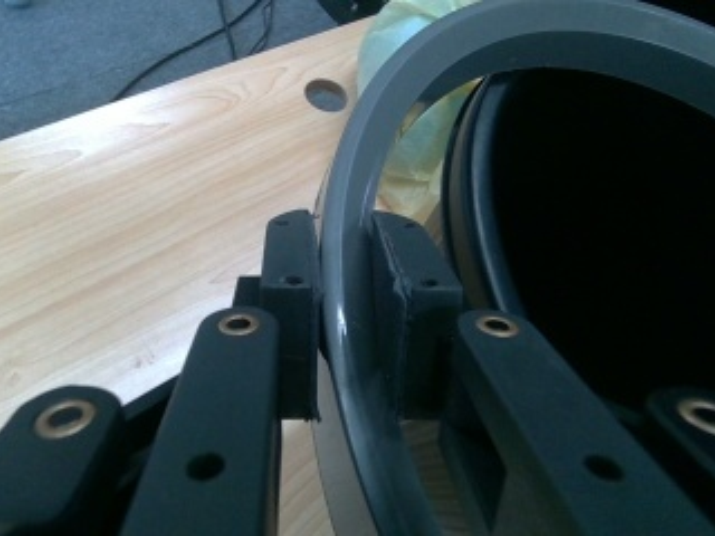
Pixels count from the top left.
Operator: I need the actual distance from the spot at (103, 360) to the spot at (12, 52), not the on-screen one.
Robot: 1258mm
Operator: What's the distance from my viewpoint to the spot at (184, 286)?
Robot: 385mm
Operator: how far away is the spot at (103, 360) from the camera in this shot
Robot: 342mm
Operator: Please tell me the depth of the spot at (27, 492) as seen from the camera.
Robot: 47mm
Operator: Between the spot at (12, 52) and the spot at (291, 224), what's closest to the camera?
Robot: the spot at (291, 224)
